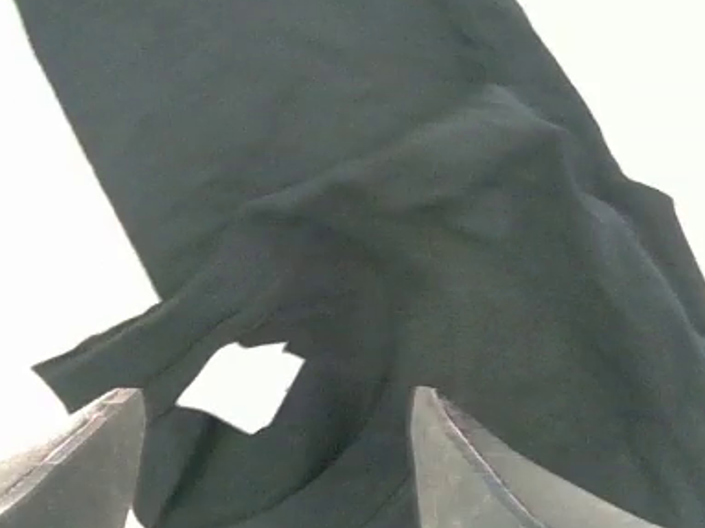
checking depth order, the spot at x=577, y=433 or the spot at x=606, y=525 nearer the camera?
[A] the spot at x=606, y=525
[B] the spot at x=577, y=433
[A]
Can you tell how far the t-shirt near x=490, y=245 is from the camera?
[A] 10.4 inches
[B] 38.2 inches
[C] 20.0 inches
[A]
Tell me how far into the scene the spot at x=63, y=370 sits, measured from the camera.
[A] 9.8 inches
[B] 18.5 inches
[A]
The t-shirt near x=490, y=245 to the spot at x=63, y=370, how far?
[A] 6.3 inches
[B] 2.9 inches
[A]
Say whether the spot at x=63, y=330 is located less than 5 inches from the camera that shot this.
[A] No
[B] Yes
[A]
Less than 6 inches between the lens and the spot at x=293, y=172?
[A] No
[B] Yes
[A]
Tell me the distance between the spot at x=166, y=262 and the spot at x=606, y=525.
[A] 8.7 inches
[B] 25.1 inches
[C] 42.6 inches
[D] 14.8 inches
[A]
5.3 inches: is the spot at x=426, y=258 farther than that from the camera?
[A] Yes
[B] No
[A]
